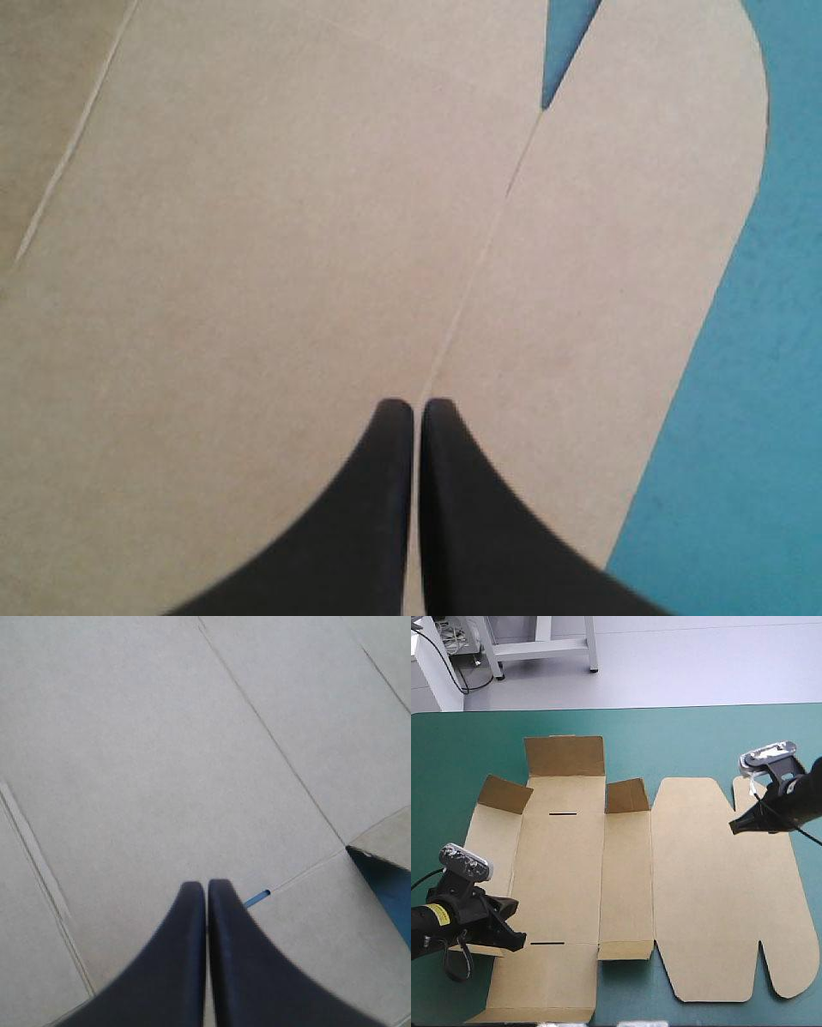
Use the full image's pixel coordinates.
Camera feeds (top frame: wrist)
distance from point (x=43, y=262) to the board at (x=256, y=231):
0.093 meters
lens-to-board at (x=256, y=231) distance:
0.281 meters
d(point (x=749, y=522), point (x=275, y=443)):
0.207 meters
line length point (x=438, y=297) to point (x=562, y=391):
0.068 meters
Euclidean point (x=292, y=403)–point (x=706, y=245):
0.195 meters
